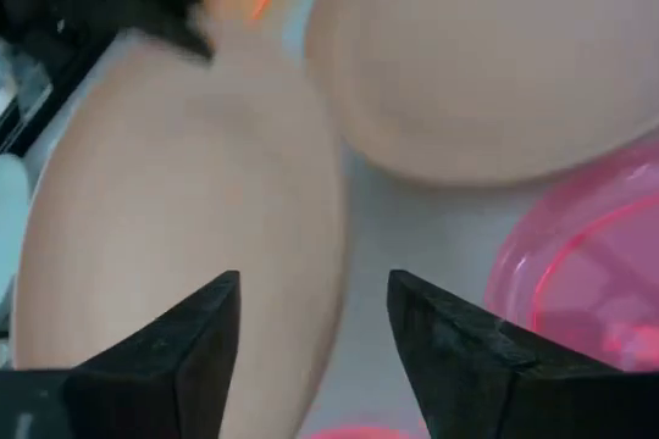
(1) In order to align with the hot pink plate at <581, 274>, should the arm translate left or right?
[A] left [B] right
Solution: [B]
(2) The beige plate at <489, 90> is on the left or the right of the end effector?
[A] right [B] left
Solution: [A]
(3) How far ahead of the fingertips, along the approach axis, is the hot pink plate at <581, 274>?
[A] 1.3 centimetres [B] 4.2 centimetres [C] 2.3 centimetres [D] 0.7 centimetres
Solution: [B]
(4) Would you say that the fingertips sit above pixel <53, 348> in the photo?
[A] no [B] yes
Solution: [B]
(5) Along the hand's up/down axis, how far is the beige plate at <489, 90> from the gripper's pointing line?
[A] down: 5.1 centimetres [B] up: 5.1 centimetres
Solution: [B]
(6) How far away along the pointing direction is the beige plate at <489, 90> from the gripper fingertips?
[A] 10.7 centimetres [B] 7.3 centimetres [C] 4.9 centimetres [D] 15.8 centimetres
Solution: [A]
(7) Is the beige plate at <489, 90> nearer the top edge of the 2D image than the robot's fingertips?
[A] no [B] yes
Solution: [B]
